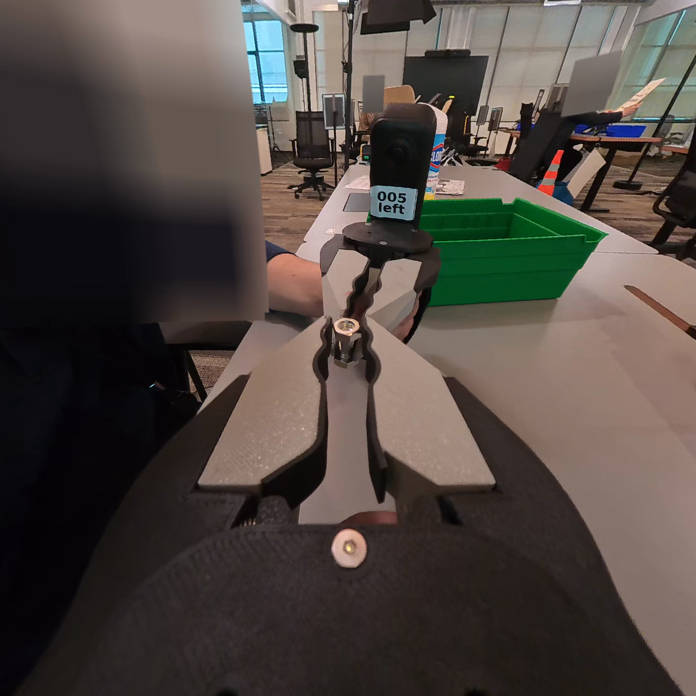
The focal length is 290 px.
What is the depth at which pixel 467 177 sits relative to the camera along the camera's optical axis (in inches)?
51.17

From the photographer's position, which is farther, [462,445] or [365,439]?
[365,439]

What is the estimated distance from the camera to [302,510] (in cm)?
21.5

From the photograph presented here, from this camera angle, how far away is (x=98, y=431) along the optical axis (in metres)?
0.272

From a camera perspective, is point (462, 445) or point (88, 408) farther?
point (88, 408)

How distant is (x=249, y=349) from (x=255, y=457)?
0.309 m

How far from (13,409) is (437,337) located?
1.338 feet

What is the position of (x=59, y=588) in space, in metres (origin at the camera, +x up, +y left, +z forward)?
(-0.192, 0.229, 0.233)

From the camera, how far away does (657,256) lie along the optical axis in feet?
1.939

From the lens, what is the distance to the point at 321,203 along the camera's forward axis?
3914 mm

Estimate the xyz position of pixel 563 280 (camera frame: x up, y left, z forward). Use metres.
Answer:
(0.100, -0.317, 0.430)

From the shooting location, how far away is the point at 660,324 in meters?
0.403

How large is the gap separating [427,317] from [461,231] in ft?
0.833

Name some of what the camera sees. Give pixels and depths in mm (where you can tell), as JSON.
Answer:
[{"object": "brown strip", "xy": [657, 306], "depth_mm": 441}, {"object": "threads", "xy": [343, 350]}, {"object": "green bin", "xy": [501, 260], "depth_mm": 391}]

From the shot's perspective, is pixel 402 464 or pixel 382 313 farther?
pixel 382 313

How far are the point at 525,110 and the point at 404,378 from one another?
493.5cm

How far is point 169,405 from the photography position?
352 mm

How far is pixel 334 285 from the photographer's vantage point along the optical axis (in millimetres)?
186
